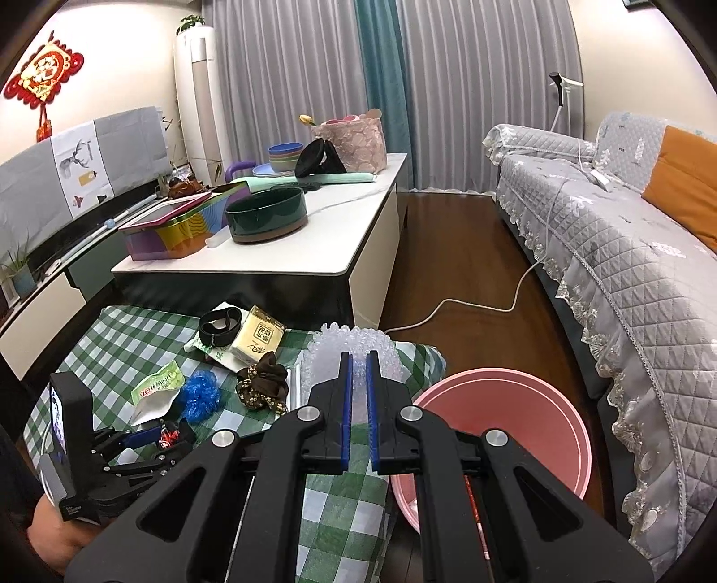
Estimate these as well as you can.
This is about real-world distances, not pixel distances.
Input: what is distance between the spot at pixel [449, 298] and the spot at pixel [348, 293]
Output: The actual distance between the spot at pixel [449, 298] and the spot at pixel [348, 293] is close to 0.651 m.
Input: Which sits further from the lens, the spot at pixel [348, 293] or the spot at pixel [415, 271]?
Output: As for the spot at pixel [415, 271] and the spot at pixel [348, 293], the farther away is the spot at pixel [415, 271].
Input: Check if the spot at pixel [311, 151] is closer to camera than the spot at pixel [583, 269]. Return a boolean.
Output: false
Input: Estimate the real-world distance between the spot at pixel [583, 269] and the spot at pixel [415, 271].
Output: The Euclidean distance from the spot at pixel [583, 269] to the spot at pixel [415, 271] measures 0.657 m.
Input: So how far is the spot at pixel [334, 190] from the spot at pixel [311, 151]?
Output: The distance of the spot at pixel [334, 190] from the spot at pixel [311, 151] is about 0.152 m.
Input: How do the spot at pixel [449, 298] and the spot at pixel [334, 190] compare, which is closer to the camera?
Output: Out of the spot at pixel [449, 298] and the spot at pixel [334, 190], closest to the camera is the spot at pixel [334, 190].
